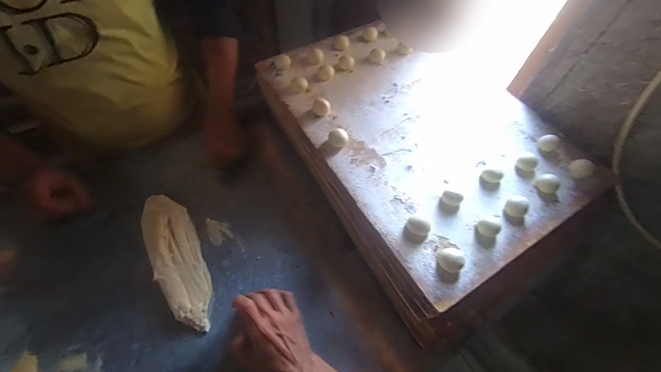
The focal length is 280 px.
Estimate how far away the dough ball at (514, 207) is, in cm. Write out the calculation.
Edge pixels: (504, 206), (529, 206)
Actual span ~ 3.9 cm
Span in the image = 529 - 504 = 25 px
Depth = focal length * actual span / span in the image = 280 * 3.9 / 25 = 43.7 cm
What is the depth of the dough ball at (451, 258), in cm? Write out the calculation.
Edge pixels: (436, 260), (465, 260)
Actual span ~ 4.0 cm
Span in the image = 465 - 436 = 29 px
Depth = focal length * actual span / span in the image = 280 * 4.0 / 29 = 38.6 cm
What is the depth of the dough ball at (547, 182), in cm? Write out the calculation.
Edge pixels: (535, 184), (560, 184)
Actual span ~ 4.0 cm
Span in the image = 560 - 535 = 25 px
Depth = focal length * actual span / span in the image = 280 * 4.0 / 25 = 44.8 cm
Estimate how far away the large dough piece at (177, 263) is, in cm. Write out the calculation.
Edge pixels: (156, 195), (198, 331)
Actual span ~ 23.8 cm
Span in the image = sqrt((198 - 156)**2 + (331 - 195)**2) = 142 px
Depth = focal length * actual span / span in the image = 280 * 23.8 / 142 = 46.9 cm
